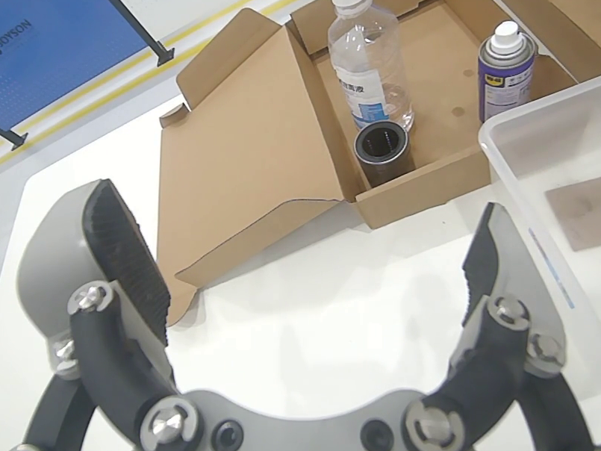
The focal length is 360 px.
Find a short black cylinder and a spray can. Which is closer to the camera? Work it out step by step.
Short black cylinder: pixel (384, 154), depth ≈ 35.0 cm
Spray can: pixel (506, 58), depth ≈ 28.8 cm
Comparison: 28.8 < 35.0
Closer: spray can
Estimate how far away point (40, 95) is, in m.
2.672
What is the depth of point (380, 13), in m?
0.304
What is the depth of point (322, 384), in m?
0.315
